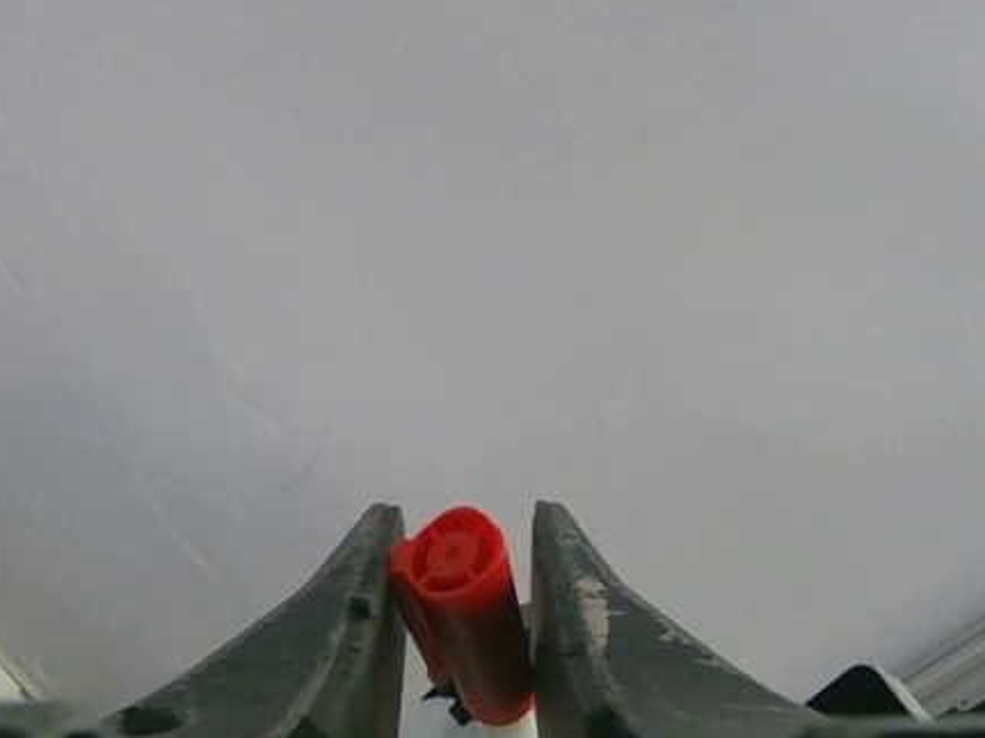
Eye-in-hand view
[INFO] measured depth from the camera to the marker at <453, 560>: 0.112 meters
